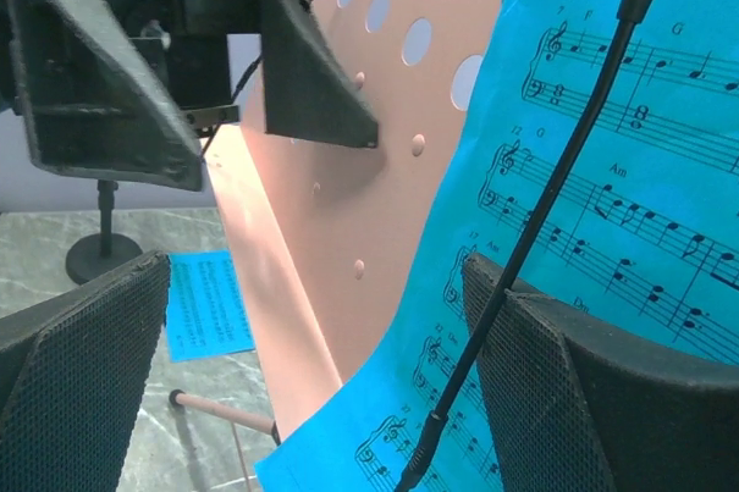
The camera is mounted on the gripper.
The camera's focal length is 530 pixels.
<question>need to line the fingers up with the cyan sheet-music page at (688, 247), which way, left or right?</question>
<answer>I'd say right.</answer>
